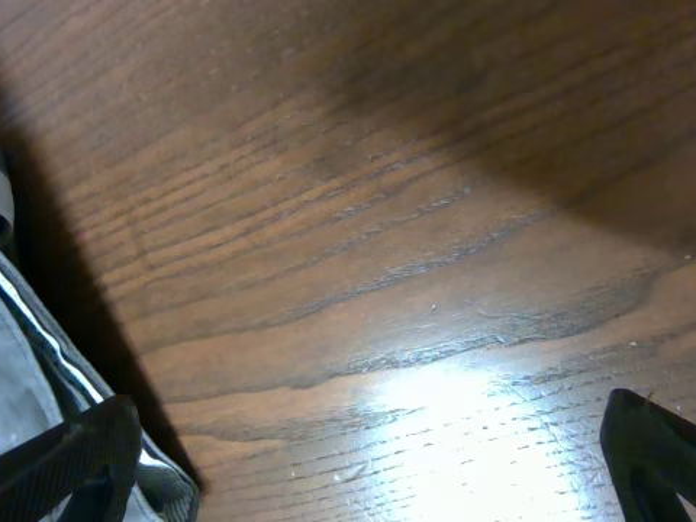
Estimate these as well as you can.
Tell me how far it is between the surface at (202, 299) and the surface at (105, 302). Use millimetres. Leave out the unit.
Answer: 49
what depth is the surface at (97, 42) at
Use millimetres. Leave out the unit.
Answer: 185
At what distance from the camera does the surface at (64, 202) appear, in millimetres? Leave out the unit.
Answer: 204
